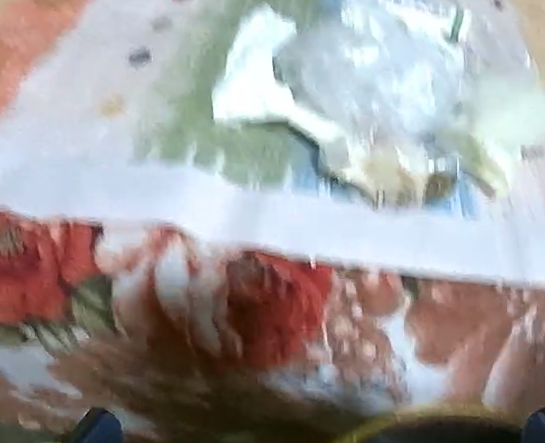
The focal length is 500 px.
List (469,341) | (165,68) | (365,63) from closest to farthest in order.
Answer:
1. (469,341)
2. (365,63)
3. (165,68)

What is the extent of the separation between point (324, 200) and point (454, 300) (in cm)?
9.8

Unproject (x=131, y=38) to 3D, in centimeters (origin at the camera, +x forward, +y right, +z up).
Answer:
(39.2, -12.2, 15.8)

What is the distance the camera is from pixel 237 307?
0.26 metres

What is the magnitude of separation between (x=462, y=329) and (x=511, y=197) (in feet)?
0.36

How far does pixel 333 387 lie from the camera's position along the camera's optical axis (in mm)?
271

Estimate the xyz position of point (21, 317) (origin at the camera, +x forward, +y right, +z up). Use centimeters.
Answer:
(28.0, -16.0, -5.6)

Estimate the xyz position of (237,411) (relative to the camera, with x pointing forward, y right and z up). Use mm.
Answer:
(327, -26, -132)

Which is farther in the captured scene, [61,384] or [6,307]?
[61,384]

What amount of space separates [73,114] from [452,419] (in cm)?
32.9

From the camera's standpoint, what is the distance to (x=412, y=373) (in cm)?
26.2

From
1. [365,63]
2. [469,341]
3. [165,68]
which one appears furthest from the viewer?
[165,68]

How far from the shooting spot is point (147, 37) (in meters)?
0.40

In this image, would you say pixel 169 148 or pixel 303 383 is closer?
pixel 303 383

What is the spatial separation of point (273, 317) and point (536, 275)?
0.539ft

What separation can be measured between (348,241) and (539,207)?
0.478ft

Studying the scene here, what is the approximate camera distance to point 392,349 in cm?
26.0

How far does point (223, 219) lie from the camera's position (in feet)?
0.92

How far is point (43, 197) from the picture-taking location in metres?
0.28

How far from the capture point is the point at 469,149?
0.31m

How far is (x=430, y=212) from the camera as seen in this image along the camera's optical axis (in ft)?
0.98

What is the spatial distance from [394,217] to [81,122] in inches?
8.64
